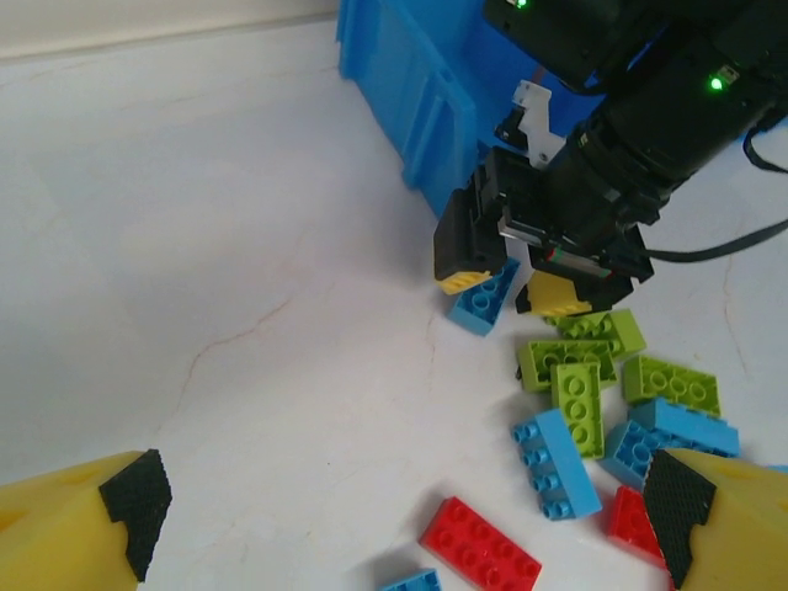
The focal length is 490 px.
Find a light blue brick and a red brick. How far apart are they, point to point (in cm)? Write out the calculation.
Light blue brick: pixel (557, 463), depth ≈ 29.0 cm
Red brick: pixel (480, 557), depth ≈ 27.0 cm
Offset across the image ≈ 6.7 cm
Depth offset = 29.0 − 27.0 = 2.0 cm
Distance = √(offset across the image² + depth offset²) = √(6.7² + 2.0²) = 7.0 cm
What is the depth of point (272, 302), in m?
0.337
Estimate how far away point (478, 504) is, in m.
0.303
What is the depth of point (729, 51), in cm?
18.3
